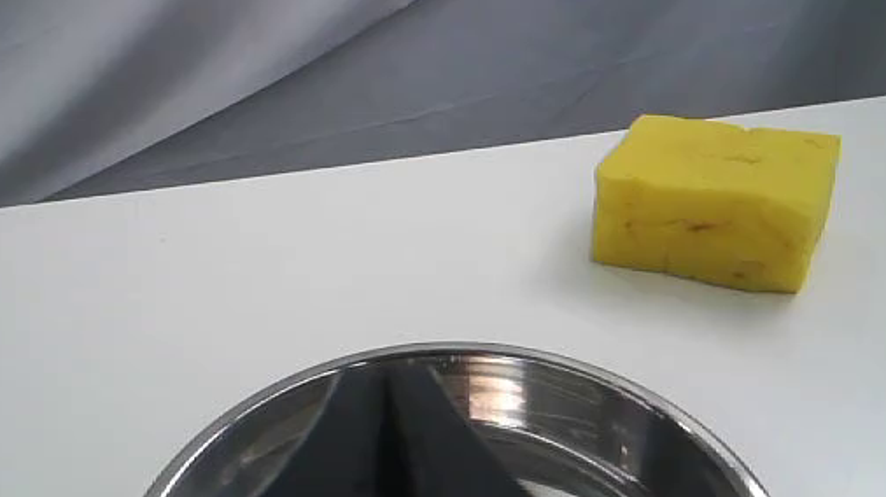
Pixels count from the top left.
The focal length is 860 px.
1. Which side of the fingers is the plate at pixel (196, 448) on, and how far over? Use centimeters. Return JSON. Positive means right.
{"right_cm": -7.6}
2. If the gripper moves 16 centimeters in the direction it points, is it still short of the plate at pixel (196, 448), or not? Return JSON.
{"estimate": true}
